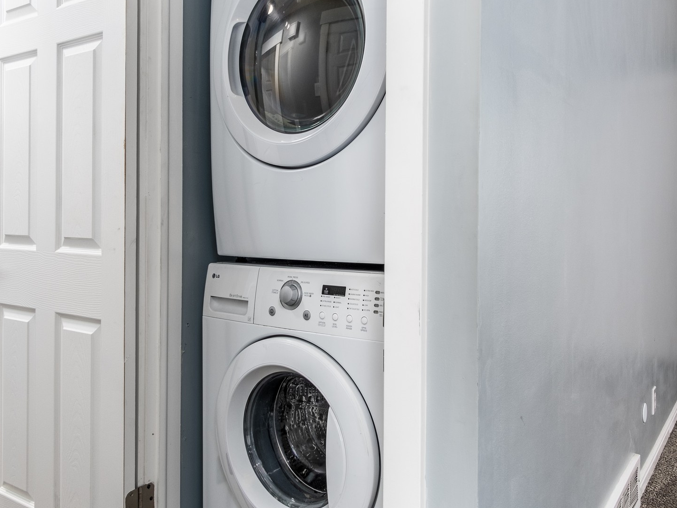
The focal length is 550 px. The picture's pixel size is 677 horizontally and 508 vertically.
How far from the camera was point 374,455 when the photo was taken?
1.14 metres

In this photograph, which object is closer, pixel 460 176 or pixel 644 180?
pixel 460 176

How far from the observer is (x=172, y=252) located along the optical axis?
4.85 feet

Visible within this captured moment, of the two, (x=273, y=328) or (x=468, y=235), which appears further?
(x=273, y=328)

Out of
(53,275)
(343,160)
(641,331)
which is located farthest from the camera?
(641,331)

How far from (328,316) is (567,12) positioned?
879 mm

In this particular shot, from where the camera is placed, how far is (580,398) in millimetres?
1404

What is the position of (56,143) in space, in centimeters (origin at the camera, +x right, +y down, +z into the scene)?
(-78, -31, 152)

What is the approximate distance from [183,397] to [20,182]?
30.9 inches

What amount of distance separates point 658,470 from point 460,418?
186cm

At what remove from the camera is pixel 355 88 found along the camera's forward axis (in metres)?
1.16

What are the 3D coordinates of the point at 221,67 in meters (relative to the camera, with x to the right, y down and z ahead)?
(-0.30, -0.48, 1.39)

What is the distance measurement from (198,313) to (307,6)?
865mm

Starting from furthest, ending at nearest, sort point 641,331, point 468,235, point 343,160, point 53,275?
point 641,331 > point 53,275 > point 343,160 > point 468,235

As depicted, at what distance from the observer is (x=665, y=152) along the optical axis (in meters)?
2.52

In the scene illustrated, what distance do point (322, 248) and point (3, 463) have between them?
4.04ft

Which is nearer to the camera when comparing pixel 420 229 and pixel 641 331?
pixel 420 229

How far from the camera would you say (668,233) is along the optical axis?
2.59m

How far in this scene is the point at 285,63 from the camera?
1.33m

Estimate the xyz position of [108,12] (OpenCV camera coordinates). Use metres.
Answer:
(-0.58, -0.61, 1.38)

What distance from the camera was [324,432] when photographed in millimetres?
1374

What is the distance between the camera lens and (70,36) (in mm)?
1465

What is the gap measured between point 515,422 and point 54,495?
128 centimetres
